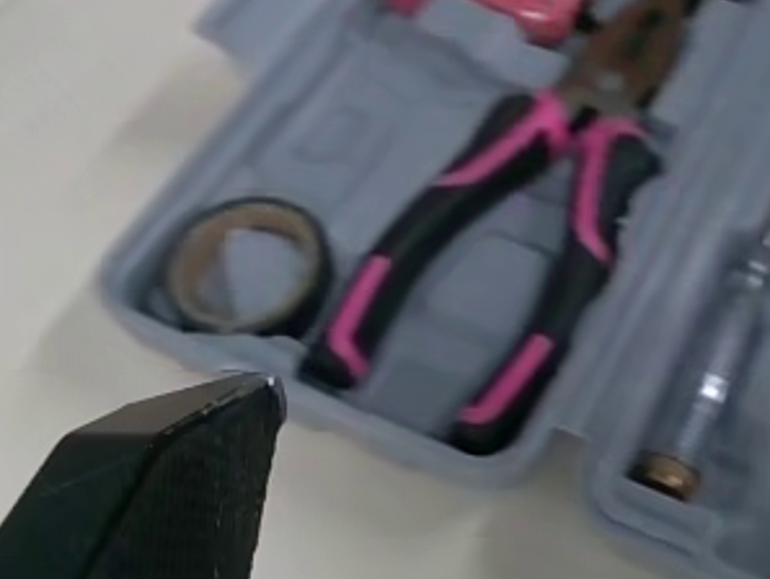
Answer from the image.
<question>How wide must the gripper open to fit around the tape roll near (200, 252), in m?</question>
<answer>Probably around 0.043 metres.</answer>
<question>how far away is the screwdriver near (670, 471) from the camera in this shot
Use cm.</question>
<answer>Close to 21.9 centimetres.</answer>
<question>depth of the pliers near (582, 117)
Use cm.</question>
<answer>The depth is 27.4 centimetres.</answer>
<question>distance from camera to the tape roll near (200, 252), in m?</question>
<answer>It's about 0.261 metres away.</answer>
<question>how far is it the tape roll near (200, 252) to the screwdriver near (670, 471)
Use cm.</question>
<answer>They're about 13.3 centimetres apart.</answer>
